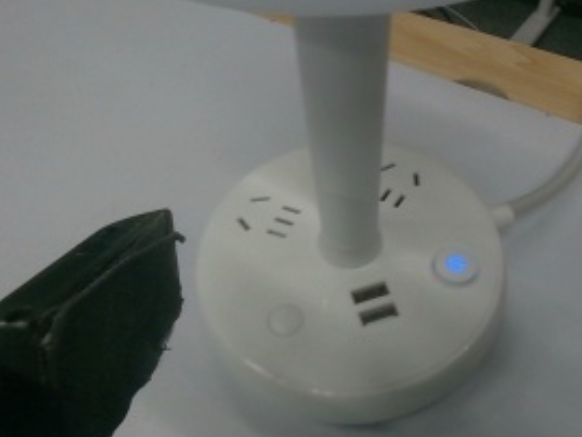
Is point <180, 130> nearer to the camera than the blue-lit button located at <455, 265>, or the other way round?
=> the blue-lit button located at <455, 265>
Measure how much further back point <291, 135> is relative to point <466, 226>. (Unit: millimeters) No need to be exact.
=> 86 millimetres
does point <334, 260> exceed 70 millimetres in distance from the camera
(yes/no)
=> yes
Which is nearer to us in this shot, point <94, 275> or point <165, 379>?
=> point <94, 275>
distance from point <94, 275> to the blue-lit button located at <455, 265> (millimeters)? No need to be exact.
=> 131 millimetres
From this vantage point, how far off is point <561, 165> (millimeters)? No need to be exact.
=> 232 millimetres
